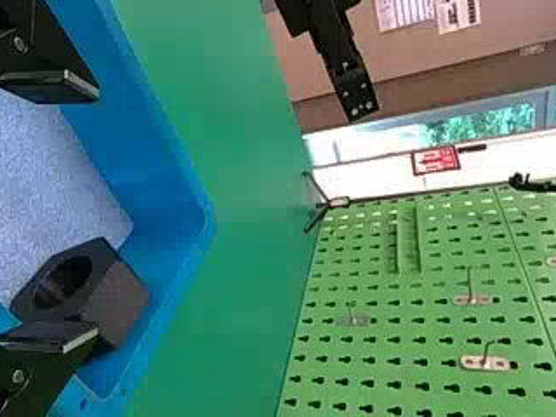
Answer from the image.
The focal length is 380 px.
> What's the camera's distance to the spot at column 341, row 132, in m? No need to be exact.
Approximately 3.66 meters.
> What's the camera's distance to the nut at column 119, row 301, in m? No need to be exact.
Approximately 0.29 meters.
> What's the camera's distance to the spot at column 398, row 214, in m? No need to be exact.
Approximately 1.12 meters.
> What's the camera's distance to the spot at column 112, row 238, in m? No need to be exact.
Approximately 0.40 meters.
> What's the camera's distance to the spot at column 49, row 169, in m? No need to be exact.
Approximately 0.34 meters.
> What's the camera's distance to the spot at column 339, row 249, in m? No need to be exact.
Approximately 1.07 meters.
